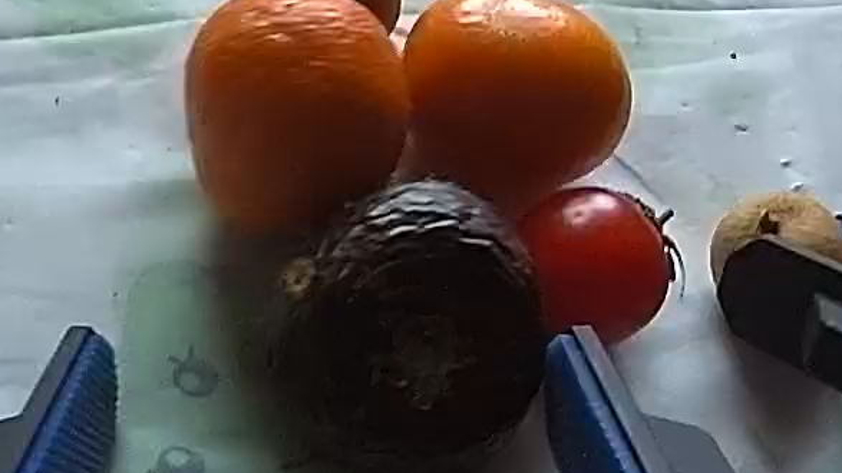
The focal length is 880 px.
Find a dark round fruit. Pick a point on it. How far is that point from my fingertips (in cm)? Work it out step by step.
Where the fingertips would meet: at (323, 355), depth: about 13.1 cm
Dark round fruit: at (408, 333), depth: about 11.2 cm
Forward = object depth - fingertip depth = 11.2 - 13.1 = -1.9 cm
Right of the fingertips: about 1.1 cm
Down from the fingertips: about -0.8 cm
Distance = sqrt(forward^2 + right^2 + down^2) = sqrt((-1.9)^2 + 1.1^2 + (-0.8)^2) = 2.3 cm
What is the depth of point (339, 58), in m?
0.130
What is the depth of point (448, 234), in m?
0.113
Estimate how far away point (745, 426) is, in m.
0.138
